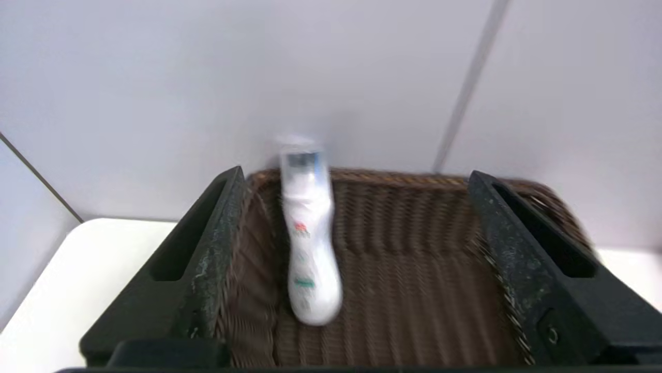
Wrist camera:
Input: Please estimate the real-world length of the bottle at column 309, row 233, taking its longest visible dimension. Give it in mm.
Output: 173 millimetres
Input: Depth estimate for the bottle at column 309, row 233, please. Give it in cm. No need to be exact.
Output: 29 centimetres
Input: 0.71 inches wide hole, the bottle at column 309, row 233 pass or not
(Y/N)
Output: N
